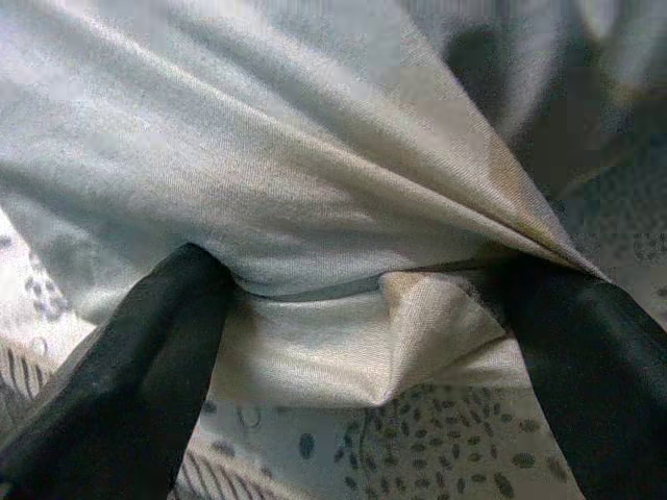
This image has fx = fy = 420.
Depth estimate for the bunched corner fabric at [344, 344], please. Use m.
0.094 m

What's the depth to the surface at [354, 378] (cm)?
9.1 cm

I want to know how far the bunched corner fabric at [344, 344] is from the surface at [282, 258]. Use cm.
2.5 cm

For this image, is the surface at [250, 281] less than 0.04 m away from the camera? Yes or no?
no

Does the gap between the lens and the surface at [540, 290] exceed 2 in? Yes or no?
yes

